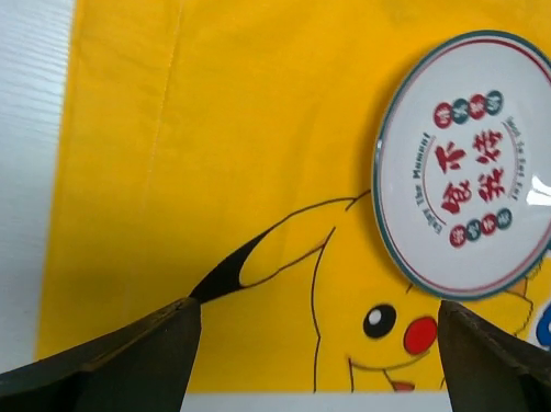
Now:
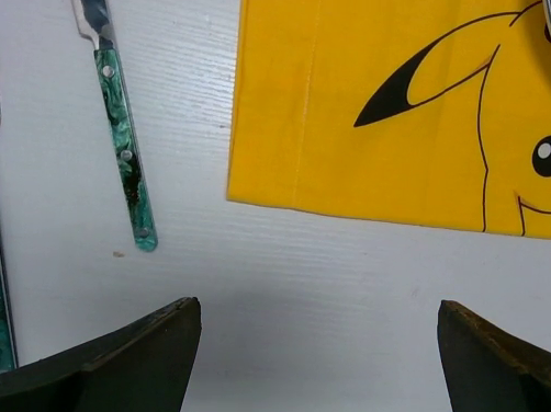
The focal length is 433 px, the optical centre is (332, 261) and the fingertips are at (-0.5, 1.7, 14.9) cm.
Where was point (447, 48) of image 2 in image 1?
[281, 233]
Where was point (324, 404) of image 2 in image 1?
out of view
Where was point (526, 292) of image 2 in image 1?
out of view
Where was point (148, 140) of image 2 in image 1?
out of view
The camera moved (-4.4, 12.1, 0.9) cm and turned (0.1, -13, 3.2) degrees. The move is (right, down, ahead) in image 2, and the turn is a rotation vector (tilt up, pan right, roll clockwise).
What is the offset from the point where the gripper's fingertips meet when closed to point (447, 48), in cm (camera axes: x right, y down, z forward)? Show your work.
Match in image 1: (281, 233)
Lens distortion: small
Without the rotation = (281, 233) rotated by (-0.1, 13, -3.2) degrees = (378, 234)
Parallax in y = 234 - 48 = 186 px
Pixels from centre = 234 - 261 = -27 px
Depth = (focal length × move down - pixels from centre × move ahead) / parallax = (433 × 12.1 - (-27) × 0.9) / 186 = (5239.3 - (-24.3)) / 186 = 5263.6 / 186 = 28.3 cm
Right of the camera ≈ 7.6 cm
Down from the camera ≈ -14.1 cm
Offset = (right, down, depth) - fingertips = (7.6, -14.1, 28.3) - (-0.5, 1.7, 14.9) = (8.1, -15.8, 13.4) cm
Would the fingertips close on that exact spot? no
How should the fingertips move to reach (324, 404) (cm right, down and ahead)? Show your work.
Match in image 1: out of view, so can't triangulate
Depth by eye ≈ 31.8 cm
Right of the camera = (x - centre x) × depth / focal length = (324 - 332) × 31.8 / 433 = -0.6 cm
Down from the camera = (y - centre y) × depth / focal length = (404 - 261) × 31.8 / 433 = 10.5 cm
Offset = (right, down, depth) - fingertips = (-0.6, 10.5, 31.8) - (-0.5, 1.7, 14.9) = (-0.1, 8.8, 16.9) cm
Would the fingertips close on that exact spot? no
